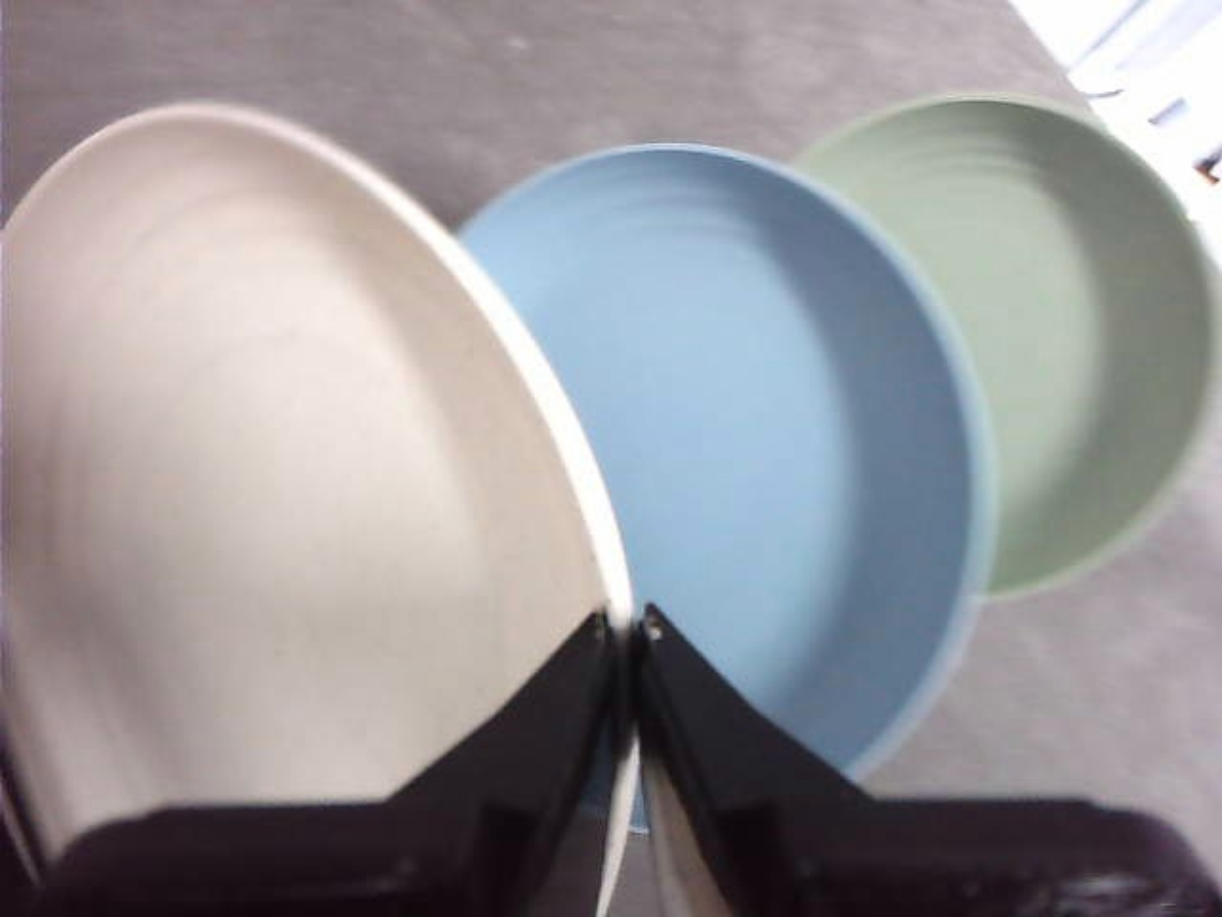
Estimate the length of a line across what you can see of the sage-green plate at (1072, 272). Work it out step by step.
Actual size ≈ 17.2 cm
Opposite edges: (951, 98), (1143, 521)
Size in the image = √((1143 − 951)² + (521 − 98)²) = 465 px
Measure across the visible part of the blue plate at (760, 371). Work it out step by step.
Actual size ≈ 17.3 cm
Opposite edges: (641, 147), (916, 719)
Size in the image = √((916 − 641)² + (719 − 147)²) = 635 px
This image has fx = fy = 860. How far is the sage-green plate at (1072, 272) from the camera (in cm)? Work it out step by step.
Distance = focal length × actual size ÷ size in the image = 860 × 17.2 ÷ 465 = 31.8 cm
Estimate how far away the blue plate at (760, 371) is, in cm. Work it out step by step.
Distance = focal length × actual size ÷ size in the image = 860 × 17.3 ÷ 635 = 23.4 cm
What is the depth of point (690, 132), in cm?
51.8
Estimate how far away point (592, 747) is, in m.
0.098
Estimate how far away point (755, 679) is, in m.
0.257
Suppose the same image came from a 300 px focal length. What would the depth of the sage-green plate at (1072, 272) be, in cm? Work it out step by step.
Distance = focal length × actual size ÷ size in the image = 300 × 17.2 ÷ 465 = 11.1 cm
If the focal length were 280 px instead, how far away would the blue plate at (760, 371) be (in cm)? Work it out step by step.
Distance = focal length × actual size ÷ size in the image = 280 × 17.3 ÷ 635 = 7.6 cm
